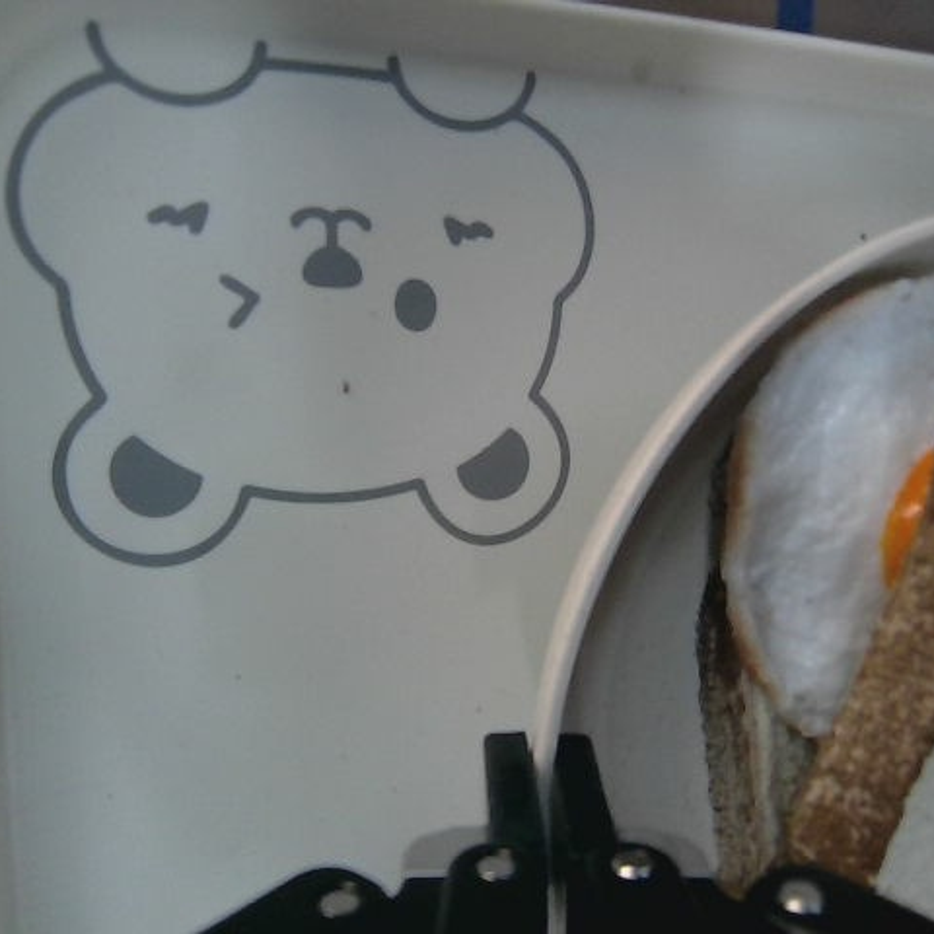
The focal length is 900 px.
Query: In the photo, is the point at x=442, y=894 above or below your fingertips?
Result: The point at x=442, y=894 appears below the fingertips in the photo.
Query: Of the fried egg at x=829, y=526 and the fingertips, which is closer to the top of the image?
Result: The fried egg at x=829, y=526 is nearer the top of the image than the fingertips.
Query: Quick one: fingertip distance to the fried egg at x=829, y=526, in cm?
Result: 7.1 centimetres in a straight line.
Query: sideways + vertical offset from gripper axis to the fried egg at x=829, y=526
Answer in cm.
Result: It's 5.2 centimetres right and 4.7 centimetres up.
